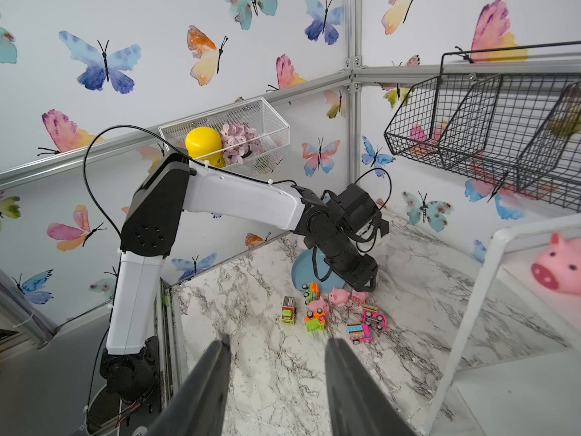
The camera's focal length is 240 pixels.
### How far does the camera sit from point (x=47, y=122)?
47.3cm

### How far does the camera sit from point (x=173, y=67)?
55.4cm

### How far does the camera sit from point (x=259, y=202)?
34.0cm

